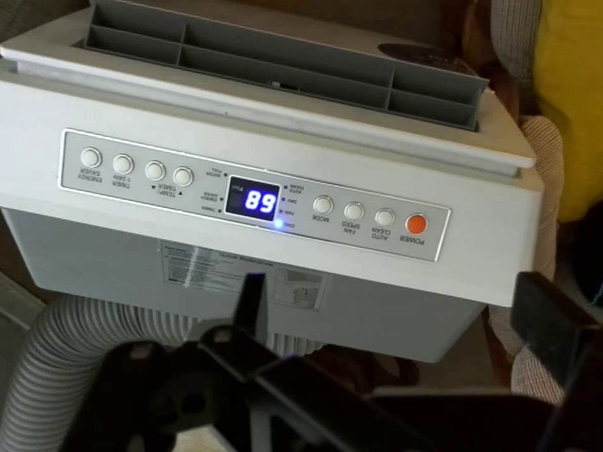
Input: distance from camera to the orange power button at <416, 224>, in inches?
Output: 14.7 in
Input: distance from camera to the surface at <363, 375>, in inches?
Output: 39.1 in
Input: distance from camera to the lit blue display at <253, 199>, in inches?
Output: 14.7 in
Input: distance from camera to the surface at <531, 61>, in inches?
Output: 24.9 in
Input: distance from camera to the surface at <439, 333>, in inches?
Output: 17.6 in
Input: distance from camera to the surface at <237, 366>, in inches?
Output: 4.0 in
Input: Work out how far the surface at <173, 235> is from the camera's viewpoint. In inches, please.
Output: 15.0 in
Input: Which is nearer to the camera, would you say: the surface at <164, 338> or the surface at <350, 54>?
Output: the surface at <350, 54>
